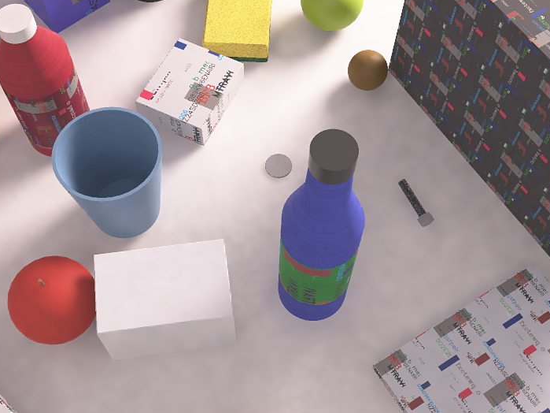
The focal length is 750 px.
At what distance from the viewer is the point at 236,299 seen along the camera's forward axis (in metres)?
0.655

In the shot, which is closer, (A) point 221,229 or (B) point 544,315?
(B) point 544,315

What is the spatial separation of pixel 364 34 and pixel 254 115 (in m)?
0.155

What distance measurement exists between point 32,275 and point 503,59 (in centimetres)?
41.2

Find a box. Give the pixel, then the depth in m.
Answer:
(164,299), 0.578 m

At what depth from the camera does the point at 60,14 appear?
2.534ft

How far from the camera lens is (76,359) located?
0.628 meters

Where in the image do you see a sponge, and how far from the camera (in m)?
[238,19], 0.767 m

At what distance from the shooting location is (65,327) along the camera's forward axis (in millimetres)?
591

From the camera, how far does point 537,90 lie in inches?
22.88

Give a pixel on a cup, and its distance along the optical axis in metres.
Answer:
(112, 169), 0.689 metres

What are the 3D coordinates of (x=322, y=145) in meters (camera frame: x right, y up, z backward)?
(0.029, 0.037, -0.458)

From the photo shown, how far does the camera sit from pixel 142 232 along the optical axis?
26.90 inches

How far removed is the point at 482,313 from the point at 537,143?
0.150 metres

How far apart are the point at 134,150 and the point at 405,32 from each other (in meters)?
0.275

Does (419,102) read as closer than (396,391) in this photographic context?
No

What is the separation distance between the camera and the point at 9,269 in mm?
665

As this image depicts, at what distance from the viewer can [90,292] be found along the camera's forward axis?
606 millimetres

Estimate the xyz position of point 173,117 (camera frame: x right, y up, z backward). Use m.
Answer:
(-0.096, 0.085, -0.708)
